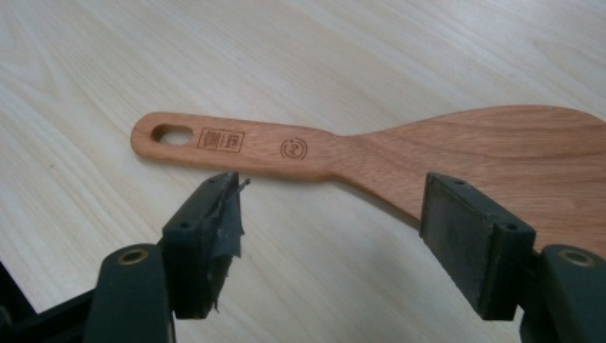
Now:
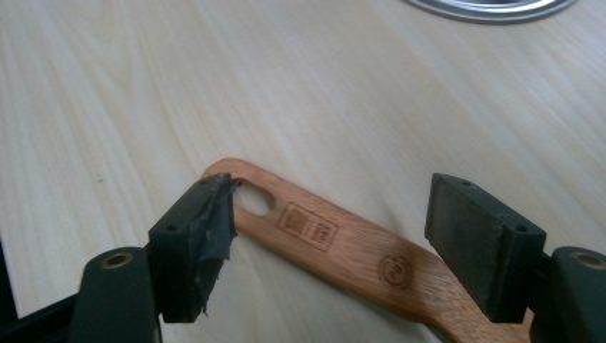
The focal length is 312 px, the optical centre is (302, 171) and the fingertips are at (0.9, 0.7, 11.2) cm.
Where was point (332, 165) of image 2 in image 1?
[234, 97]
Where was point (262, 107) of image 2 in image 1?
[169, 74]
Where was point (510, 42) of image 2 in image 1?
out of view
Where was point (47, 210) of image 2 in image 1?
[14, 201]
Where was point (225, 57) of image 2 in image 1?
[129, 47]
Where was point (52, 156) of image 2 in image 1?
[5, 161]
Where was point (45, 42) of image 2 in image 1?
out of view
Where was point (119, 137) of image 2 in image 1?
[58, 130]
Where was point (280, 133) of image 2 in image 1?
[188, 87]
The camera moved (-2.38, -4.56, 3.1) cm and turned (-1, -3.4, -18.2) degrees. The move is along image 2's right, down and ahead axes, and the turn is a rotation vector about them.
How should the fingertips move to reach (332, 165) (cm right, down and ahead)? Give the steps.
In image 1: (234, 97)
Lens distortion: small
Corrected for the turn = (234, 97) rotated by (1, 3.4, 18.2) degrees = (280, 77)
Shift in y = 77 - 165 = -88 px
Pixels from centre = 77 - 171 = -94 px
Depth = (focal length * move down - pixels from centre * move ahead) / shift = (312 * (-4.56) - (-94) * 3.1) / (-88) = (-1422.72 - (-291.4)) / (-88) = -1131.32 / (-88) = 12.9 cm
Right of the camera = (x - centre x) * depth / focal length = (332 - 302) * 12.9 / 312 = 1.2 cm
Down from the camera = (y - centre y) * depth / focal length = (165 - 171) * 12.9 / 312 = -0.2 cm
Offset = (right, down, depth) - fingertips = (1.2, -0.2, 12.9) - (0.9, 0.7, 11.2) = (0.3, -0.9, 1.7) cm
Is that point where the fingertips would close? no
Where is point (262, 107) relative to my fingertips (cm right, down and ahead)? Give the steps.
In image 1: (169, 74)
Lens distortion: small
Corrected for the turn = (169, 74) rotated by (1, 3.4, 18.2) degrees = (226, 37)
Shift in y = 37 - 107 = -70 px
Pixels from centre = 37 - 171 = -134 px
Depth = (focal length * move down - pixels from centre * move ahead) / shift = (312 * (-4.56) - (-134) * 3.1) / (-70) = (-1422.72 - (-415.4)) / (-70) = -1007.32 / (-70) = 14.4 cm
Right of the camera = (x - centre x) * depth / focal length = (262 - 302) * 14.4 / 312 = -1.8 cm
Down from the camera = (y - centre y) * depth / focal length = (107 - 171) * 14.4 / 312 = -3.0 cm
Offset = (right, down, depth) - fingertips = (-1.8, -3.0, 14.4) - (0.9, 0.7, 11.2) = (-2.7, -3.7, 3.2) cm
Is that point where the fingertips would close? no
